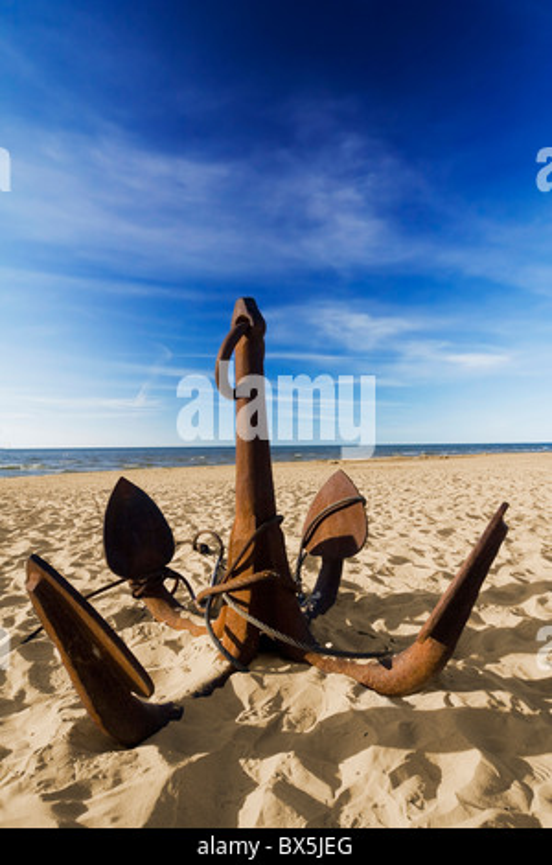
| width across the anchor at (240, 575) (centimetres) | 127.7 |
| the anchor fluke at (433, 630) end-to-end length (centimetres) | 51.4 |
